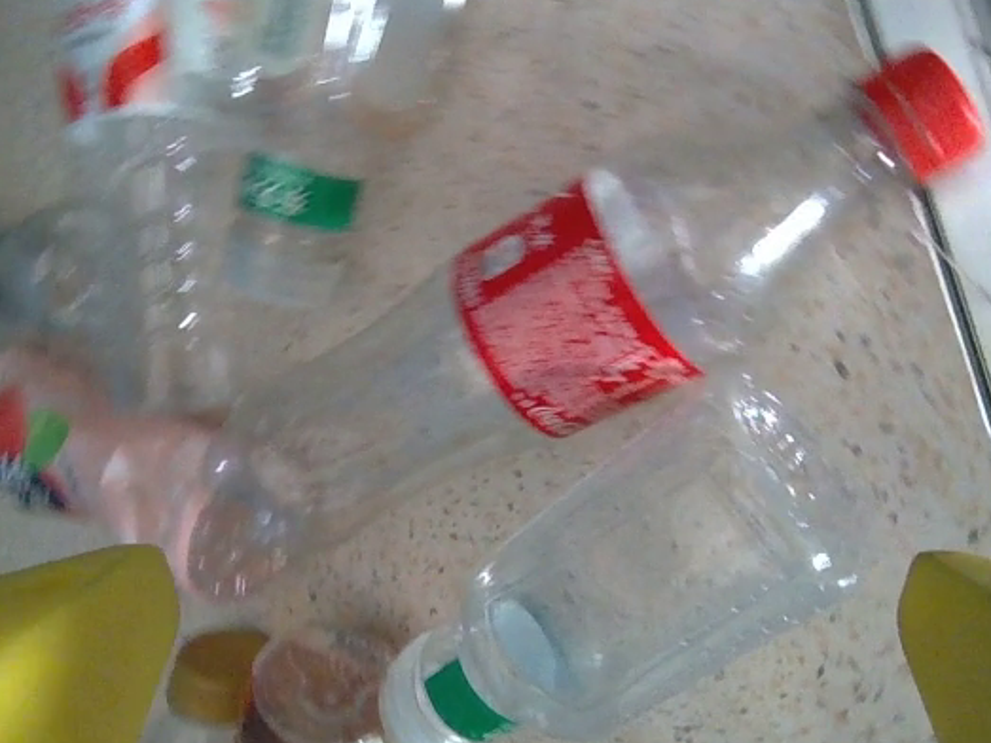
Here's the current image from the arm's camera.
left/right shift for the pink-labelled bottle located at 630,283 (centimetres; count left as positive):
-2.2
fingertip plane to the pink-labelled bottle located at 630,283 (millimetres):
93
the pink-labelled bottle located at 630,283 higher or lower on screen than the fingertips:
higher
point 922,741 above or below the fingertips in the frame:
below
